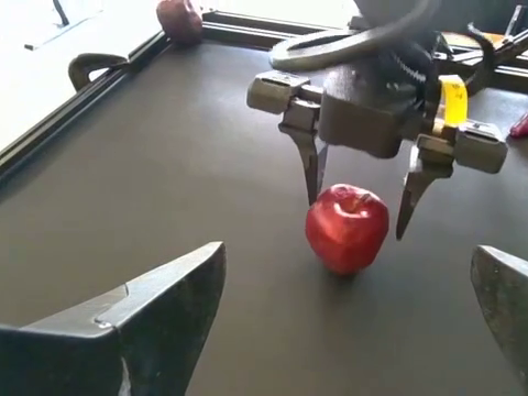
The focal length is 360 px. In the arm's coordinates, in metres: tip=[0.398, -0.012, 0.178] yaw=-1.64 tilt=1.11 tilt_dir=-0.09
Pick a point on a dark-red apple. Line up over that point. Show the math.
Dark-red apple: at (347, 227)
Going straight down, the gripper lands: below the picture
Offset right in the picture ≈ 0.020 m
Offset up in the picture ≈ 0.107 m
Picture right, in the arm's axes = (cos(yaw), sin(yaw)) = (cos(-1.64), sin(-1.64)) = (-0.069, -0.998)
Picture up, in the arm's axes = (-sin(yaw), cos(yaw)) = (0.998, -0.069)
Move = offset right × picture right + offset up × picture up = 0.020 × (-0.069, -0.998) + 0.107 × (0.998, -0.069) = (0.105, -0.027) m
Target = tip + move = (0.398, -0.012) + (0.105, -0.027) = (0.503, -0.039) m
Distance to move = √(0.105² + (-0.027)²) = 0.108 m
Already lined up (within 0.02 m)? 0.108 ≥ 0.02, so no
